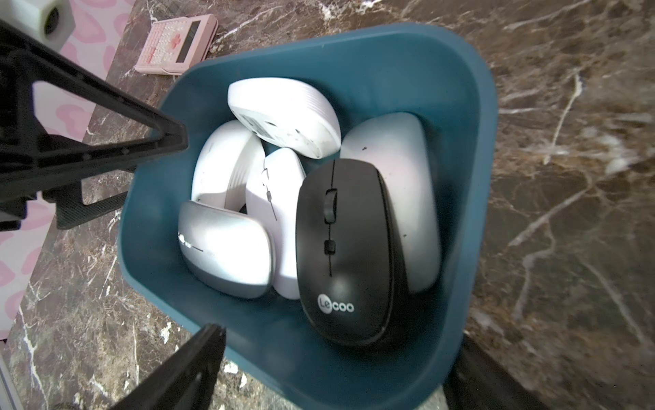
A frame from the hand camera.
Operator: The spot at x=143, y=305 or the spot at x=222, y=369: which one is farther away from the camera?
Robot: the spot at x=143, y=305
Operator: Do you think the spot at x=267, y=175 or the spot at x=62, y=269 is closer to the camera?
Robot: the spot at x=267, y=175
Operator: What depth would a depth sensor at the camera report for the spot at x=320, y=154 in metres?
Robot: roughly 0.162 metres
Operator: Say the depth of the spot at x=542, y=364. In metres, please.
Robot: roughly 0.112 metres
